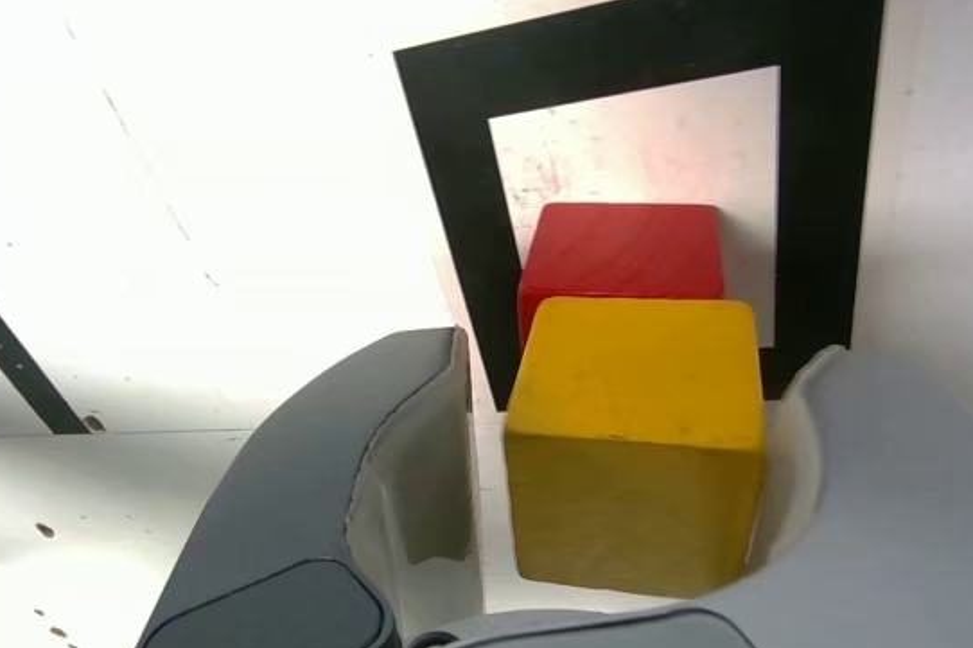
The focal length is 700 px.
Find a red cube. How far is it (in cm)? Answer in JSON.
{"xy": [595, 250], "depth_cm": 15.2}
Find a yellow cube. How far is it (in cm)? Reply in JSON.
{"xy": [634, 426], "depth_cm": 10.6}
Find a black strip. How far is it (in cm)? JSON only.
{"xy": [40, 399], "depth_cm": 27.0}
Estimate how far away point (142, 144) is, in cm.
18.6
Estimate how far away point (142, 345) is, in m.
0.24
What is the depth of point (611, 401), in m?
0.11
